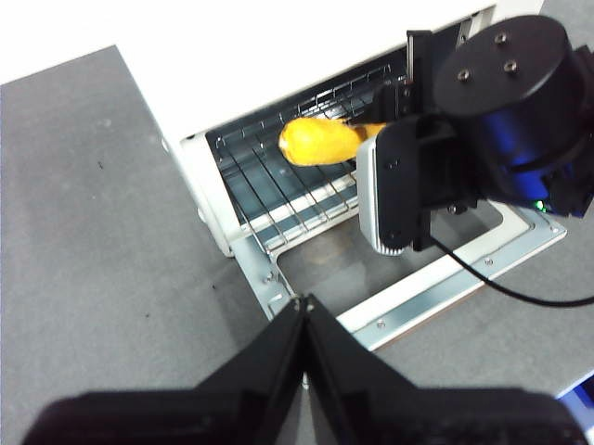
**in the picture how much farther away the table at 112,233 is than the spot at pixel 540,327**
Seen from the camera, the table at 112,233 lies further off than the spot at pixel 540,327 by about 10.7 cm.

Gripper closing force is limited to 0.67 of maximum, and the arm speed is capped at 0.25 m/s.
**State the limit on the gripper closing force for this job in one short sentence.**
The gripper closing force is limited to 0.67 of maximum.

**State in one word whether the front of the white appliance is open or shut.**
Open

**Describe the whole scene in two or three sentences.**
A white appliance with a wire rack inside sits on a dark grey surface. A black robotic gripper reaches in from the right beside a yellow object on the rack, with a black cable trailing from it. Another dark, blurry gripper part is at the bottom edge of the view.

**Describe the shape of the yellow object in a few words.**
Elongated, with a rounded end

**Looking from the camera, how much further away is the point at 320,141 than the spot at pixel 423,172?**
The depth offset of the point at 320,141 relative to the spot at pixel 423,172 is 7.1 cm.

